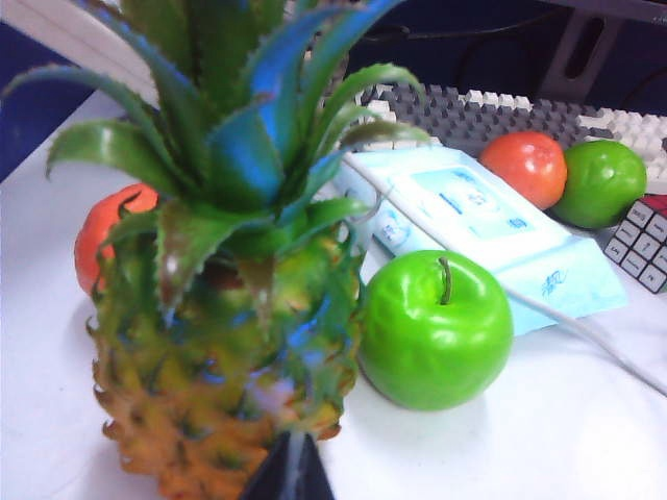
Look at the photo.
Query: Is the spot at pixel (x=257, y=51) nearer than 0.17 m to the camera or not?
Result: Yes.
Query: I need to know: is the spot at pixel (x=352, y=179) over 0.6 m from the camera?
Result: No.
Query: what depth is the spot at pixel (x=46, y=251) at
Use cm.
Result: 31.3 cm.
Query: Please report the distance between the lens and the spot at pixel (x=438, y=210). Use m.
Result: 0.346 m.
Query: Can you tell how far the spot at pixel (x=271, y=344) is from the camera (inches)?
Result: 5.3 in.
